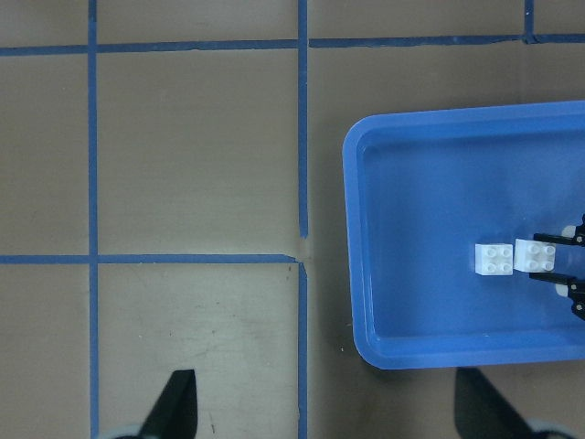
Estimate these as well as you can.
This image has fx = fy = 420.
Operator: Test item: indicate whether the blue tray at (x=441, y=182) is located left or right of the gripper. Answer in a sentence.
Robot: Relative to the end effector, the blue tray falls on the right.
Operator: remaining TCP advance to the blue tray? (Unit: centimeters) Answer in a sentence.
Robot: The forward offset of the blue tray from the gripper's fingertips along the gripper's pointing direction is 31.4 cm.
Operator: Where does the blue tray lie vertically with respect to the gripper's line of approach, according to the wrist camera? (Unit: centimeters) Answer in a sentence.
Robot: In the wrist camera image, the vertical offset of the blue tray from the gripper's pointing line is 6.7 cm up.
